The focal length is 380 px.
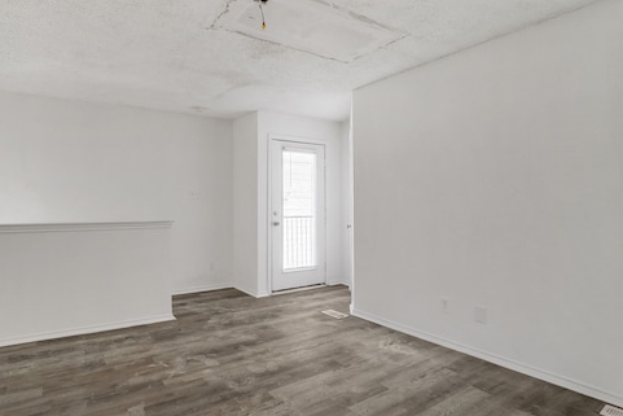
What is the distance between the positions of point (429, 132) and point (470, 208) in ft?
2.65

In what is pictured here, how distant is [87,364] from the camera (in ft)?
10.1

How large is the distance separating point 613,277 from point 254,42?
303 cm

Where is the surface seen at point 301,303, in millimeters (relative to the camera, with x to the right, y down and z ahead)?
(-143, 1214, 4952)

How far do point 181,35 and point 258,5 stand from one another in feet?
2.53

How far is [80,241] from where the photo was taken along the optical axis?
12.4 feet

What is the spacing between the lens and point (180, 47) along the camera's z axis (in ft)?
10.4

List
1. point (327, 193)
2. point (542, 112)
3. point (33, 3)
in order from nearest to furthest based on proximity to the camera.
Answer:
point (33, 3)
point (542, 112)
point (327, 193)

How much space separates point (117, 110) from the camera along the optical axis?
5.00 meters

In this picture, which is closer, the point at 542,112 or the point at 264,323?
the point at 542,112

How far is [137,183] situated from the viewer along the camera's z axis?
17.0 ft

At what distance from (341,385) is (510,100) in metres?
2.49

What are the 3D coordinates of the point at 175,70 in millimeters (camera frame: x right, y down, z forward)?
(-1364, -1375, 3729)

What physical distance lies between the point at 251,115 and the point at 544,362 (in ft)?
14.3

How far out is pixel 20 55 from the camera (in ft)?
10.7

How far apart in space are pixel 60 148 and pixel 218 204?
2199 millimetres

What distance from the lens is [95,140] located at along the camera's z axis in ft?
15.9

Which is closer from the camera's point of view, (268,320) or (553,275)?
(553,275)

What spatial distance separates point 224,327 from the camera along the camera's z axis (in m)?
4.01

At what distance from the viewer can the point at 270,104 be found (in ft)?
16.4

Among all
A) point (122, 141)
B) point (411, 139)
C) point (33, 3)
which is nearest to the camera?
point (33, 3)

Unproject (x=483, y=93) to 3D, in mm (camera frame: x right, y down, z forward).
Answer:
(1410, -943, 3191)

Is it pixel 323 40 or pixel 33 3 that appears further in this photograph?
pixel 323 40
